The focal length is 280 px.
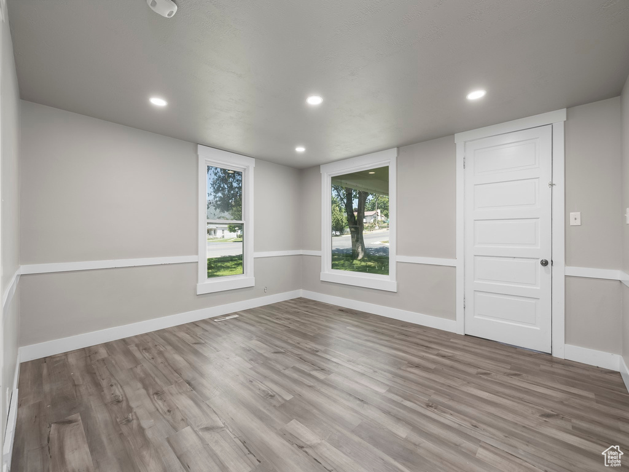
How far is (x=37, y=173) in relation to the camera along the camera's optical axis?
9.52 feet

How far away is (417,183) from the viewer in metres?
4.09

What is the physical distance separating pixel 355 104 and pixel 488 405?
2.83 meters

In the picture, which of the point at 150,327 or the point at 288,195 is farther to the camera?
the point at 288,195

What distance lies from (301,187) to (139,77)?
3628mm

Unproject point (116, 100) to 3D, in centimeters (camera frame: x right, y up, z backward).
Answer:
(-195, 133, -279)

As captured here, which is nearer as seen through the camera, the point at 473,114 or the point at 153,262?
the point at 473,114

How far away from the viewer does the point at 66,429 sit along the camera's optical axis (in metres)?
1.86

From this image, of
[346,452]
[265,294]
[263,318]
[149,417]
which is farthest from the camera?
[265,294]

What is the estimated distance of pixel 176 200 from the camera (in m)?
3.94

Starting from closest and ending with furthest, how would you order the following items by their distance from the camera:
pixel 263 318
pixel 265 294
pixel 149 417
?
pixel 149 417, pixel 263 318, pixel 265 294

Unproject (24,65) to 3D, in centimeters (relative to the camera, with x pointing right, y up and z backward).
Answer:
(-227, 134, -223)

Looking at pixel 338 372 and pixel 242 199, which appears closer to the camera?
pixel 338 372

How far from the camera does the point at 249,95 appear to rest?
2703mm

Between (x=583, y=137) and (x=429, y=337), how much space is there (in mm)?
2677

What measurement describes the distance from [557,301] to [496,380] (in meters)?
1.23

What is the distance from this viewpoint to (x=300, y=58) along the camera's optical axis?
6.97 ft

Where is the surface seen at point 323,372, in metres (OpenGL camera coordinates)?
(0.08, -1.26, -2.61)

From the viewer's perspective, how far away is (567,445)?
172 centimetres

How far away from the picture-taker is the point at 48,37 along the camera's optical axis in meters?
1.91

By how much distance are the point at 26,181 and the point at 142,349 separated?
2062 millimetres

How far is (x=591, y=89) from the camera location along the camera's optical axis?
8.34ft

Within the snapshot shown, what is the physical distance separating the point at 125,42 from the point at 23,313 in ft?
9.03
